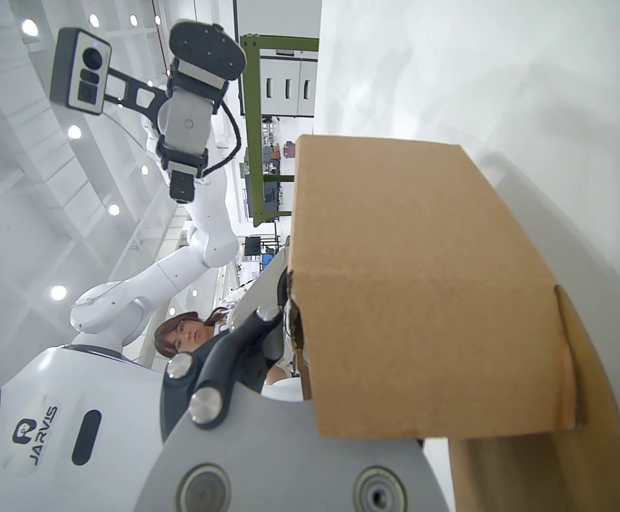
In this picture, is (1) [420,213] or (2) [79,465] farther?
(2) [79,465]

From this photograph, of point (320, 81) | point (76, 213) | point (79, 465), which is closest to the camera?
point (79, 465)

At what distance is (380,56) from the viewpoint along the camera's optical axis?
21.3 cm

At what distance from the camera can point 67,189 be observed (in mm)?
3580

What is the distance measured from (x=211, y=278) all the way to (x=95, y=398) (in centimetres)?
565.2

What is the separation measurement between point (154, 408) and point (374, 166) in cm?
48.5

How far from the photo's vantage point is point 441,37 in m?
0.14

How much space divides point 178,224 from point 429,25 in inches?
256.64

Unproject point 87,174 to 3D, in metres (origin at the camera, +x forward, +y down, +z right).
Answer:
(3.926, -1.208, -3.959)

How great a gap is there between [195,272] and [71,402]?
0.981ft

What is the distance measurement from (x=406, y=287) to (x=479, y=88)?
0.13 m

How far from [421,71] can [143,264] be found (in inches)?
238.91

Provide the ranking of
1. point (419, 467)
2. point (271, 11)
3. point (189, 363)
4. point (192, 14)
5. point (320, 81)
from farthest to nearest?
point (192, 14), point (271, 11), point (320, 81), point (189, 363), point (419, 467)

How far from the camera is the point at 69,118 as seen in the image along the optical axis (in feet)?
11.39

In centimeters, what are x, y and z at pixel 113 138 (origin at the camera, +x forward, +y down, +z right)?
(426.4, -200.3, -377.1)

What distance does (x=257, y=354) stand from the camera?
77 millimetres

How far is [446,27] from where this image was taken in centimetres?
13.2

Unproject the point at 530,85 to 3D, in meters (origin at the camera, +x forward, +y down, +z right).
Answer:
(0.090, -0.068, 0.098)

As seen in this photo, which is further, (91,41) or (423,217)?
(91,41)

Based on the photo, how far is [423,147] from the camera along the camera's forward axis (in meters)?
0.11

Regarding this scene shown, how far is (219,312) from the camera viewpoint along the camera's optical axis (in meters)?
1.03

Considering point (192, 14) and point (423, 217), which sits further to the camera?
point (192, 14)

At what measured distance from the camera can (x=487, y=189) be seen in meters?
0.09
